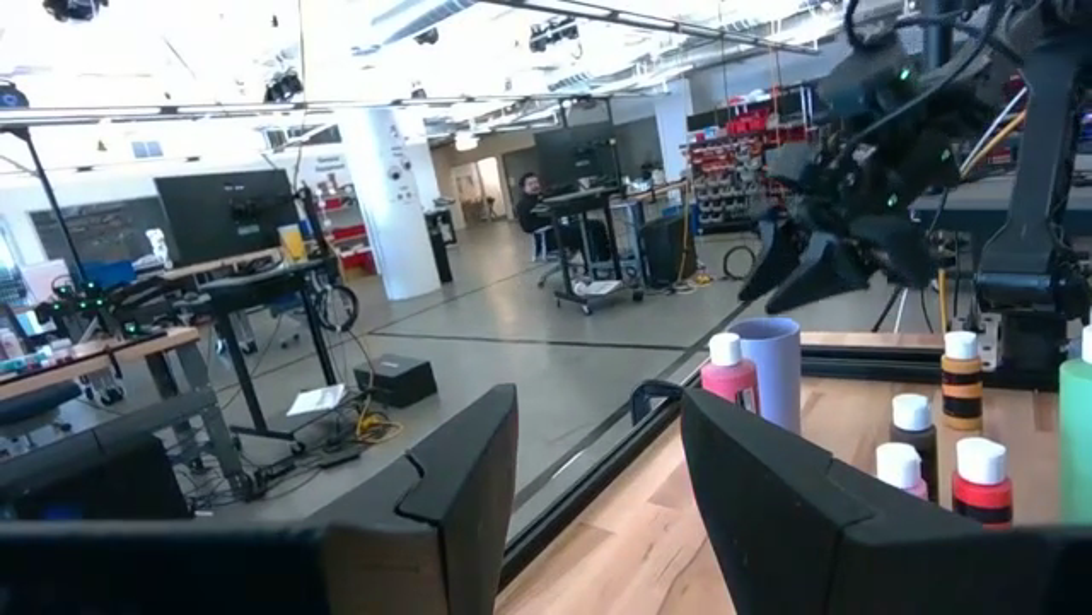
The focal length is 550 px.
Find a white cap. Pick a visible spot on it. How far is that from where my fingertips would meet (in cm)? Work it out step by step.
Where the fingertips would meet: pixel (602, 409), depth ≈ 11.0 cm
White cap: pixel (980, 453), depth ≈ 37.2 cm
Ahead = object depth − fingertip depth = 37.2 − 11.0 = 26.2 cm
Right of the fingertips ≈ 28.2 cm
Down from the fingertips ≈ 7.7 cm
Straight-line distance = √(ahead² + right² + down²) = √(26.2² + 28.2² + 7.7²) = 39.3 cm
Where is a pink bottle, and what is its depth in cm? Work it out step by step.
Location: (729, 374)
Edge pixels: (701, 377), (757, 372)
Size in the image = √((757 − 701)² + (377 − 372)²) = 56 px
True size ≈ 4.9 cm
Distance from the camera = focal length × true size / size in the image = 550 × 4.9 / 56 = 48.1 cm
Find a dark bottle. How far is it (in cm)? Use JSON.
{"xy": [911, 417], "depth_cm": 44.3}
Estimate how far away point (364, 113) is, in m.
4.90
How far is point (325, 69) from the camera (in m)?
4.53
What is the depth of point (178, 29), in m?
3.87
